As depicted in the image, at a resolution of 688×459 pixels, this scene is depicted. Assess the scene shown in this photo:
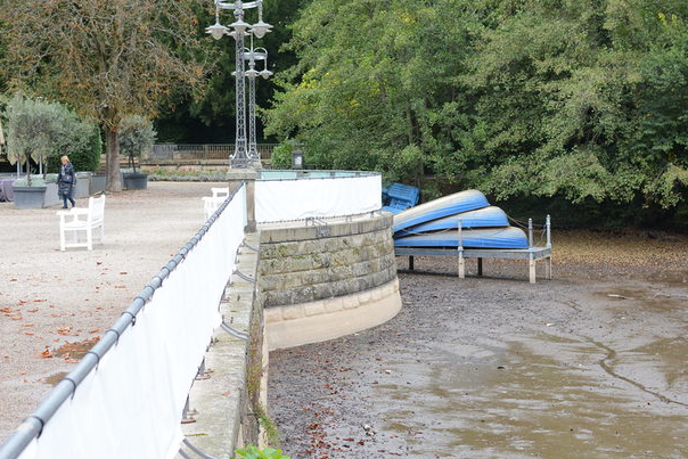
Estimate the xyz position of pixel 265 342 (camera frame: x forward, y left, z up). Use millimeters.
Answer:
(15974, 1261, -1821)

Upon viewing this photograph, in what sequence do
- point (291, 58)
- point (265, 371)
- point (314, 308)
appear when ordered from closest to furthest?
point (265, 371) < point (314, 308) < point (291, 58)

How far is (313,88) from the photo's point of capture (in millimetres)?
36148

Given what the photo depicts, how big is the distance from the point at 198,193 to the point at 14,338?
26636 mm

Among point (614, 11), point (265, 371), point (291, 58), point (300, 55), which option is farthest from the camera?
point (291, 58)

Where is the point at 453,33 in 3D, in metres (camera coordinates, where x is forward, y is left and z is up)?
(35.31, -3.91, 6.98)

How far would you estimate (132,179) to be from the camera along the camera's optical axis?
123 feet

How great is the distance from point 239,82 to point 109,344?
1548cm

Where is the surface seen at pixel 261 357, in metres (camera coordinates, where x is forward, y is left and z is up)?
(12.05, 1.01, -1.55)

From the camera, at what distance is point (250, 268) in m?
13.1

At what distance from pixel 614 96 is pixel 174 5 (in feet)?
49.3

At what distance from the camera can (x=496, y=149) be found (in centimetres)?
3497

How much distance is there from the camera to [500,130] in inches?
1337

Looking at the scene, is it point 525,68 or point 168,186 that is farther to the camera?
point 168,186

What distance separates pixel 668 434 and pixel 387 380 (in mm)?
4506

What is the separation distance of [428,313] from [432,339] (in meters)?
2.77

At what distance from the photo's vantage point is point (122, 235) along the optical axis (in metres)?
19.4

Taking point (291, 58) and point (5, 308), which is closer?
point (5, 308)

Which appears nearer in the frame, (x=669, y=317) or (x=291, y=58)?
(x=669, y=317)

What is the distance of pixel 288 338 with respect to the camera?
1811 cm

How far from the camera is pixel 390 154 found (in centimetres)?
3502

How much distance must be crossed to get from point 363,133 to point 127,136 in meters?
10.9

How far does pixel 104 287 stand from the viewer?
39.9ft
